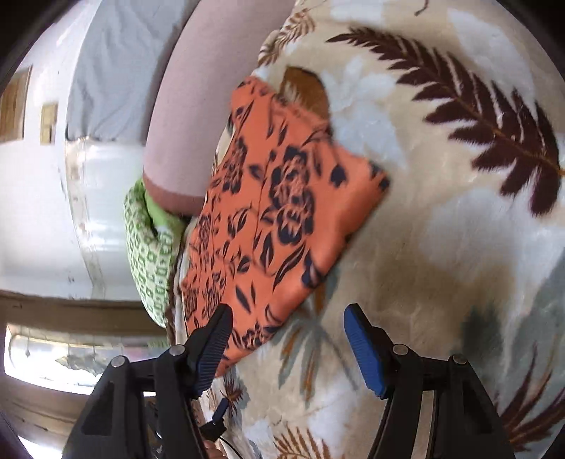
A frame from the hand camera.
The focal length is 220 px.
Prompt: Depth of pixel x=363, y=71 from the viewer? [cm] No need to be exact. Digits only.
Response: 14

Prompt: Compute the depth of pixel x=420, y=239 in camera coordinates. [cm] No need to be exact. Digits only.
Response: 11

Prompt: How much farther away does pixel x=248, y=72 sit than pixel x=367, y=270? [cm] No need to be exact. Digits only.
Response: 19

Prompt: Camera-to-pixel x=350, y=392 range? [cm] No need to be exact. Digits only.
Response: 14

